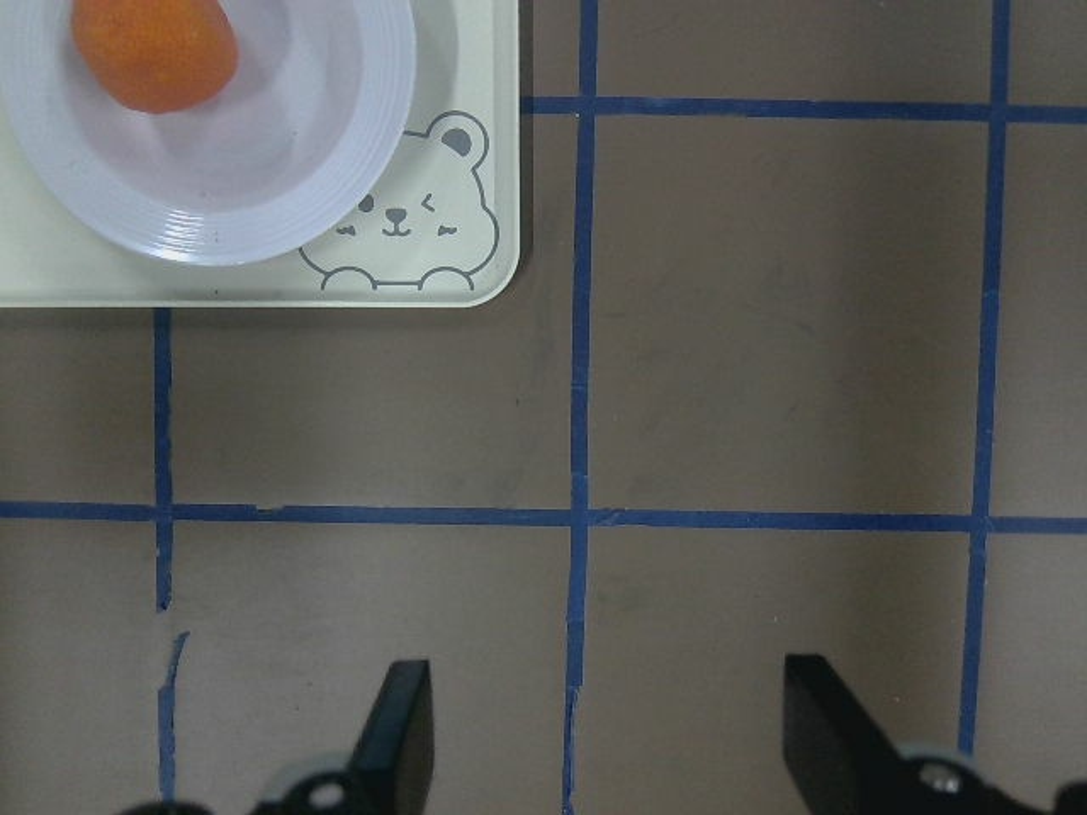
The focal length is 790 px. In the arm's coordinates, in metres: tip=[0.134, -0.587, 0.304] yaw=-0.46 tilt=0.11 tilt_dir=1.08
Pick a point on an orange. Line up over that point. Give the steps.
Orange: at (163, 55)
Spot straight below the gripper: (568, 505)
Gap right in the picture ≈ -0.195 m
Gap up in the picture ≈ 0.234 m
Picture right, in the arm's axes = (cos(yaw), sin(yaw)) = (cos(-0.46), sin(-0.46)) = (0.896, -0.444)
Picture up, in the arm's axes = (-sin(yaw), cos(yaw)) = (0.444, 0.896)
Move = gap right · picture right + gap up · picture up = -0.195 · (0.896, -0.444) + 0.234 · (0.444, 0.896) = (-0.071, 0.296) m
New position = tip + move = (0.134, -0.587) + (-0.071, 0.296) = (0.063, -0.291) m
Length of the move = √((-0.071)² + 0.296²) = 0.304 m
Lined up before the move (within 0.02 m)? 0.304 ≥ 0.02, so no
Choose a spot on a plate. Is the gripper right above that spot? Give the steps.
Plate: at (235, 179)
Spot straight below the gripper: (568, 505)
Gap right in the picture ≈ -0.187 m
Gap up in the picture ≈ 0.192 m
Picture right, in the arm's axes = (cos(yaw), sin(yaw)) = (cos(-0.46), sin(-0.46)) = (0.896, -0.444)
Picture up, in the arm's axes = (-sin(yaw), cos(yaw)) = (0.444, 0.896)
Move = gap right · picture right + gap up · picture up = -0.187 · (0.896, -0.444) + 0.192 · (0.444, 0.896) = (-0.082, 0.255) m
New position = tip + move = (0.134, -0.587) + (-0.082, 0.255) = (0.052, -0.332) m
Length of the move = √((-0.082)² + 0.255²) = 0.268 m
Lined up (within 0.02 m)? 0.268 ≥ 0.02, so no
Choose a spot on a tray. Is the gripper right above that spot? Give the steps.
Tray: at (435, 233)
Spot straight below the gripper: (568, 505)
Gap right in the picture ≈ -0.074 m
Gap up in the picture ≈ 0.160 m
Picture right, in the arm's axes = (cos(yaw), sin(yaw)) = (cos(-0.46), sin(-0.46)) = (0.896, -0.444)
Picture up, in the arm's axes = (-sin(yaw), cos(yaw)) = (0.444, 0.896)
Move = gap right · picture right + gap up · picture up = -0.074 · (0.896, -0.444) + 0.160 · (0.444, 0.896) = (0.005, 0.176) m
New position = tip + move = (0.134, -0.587) + (0.005, 0.176) = (0.139, -0.411) m
Length of the move = √(0.005² + 0.176²) = 0.176 m
Lined up (within 0.02 m)? 0.176 ≥ 0.02, so no
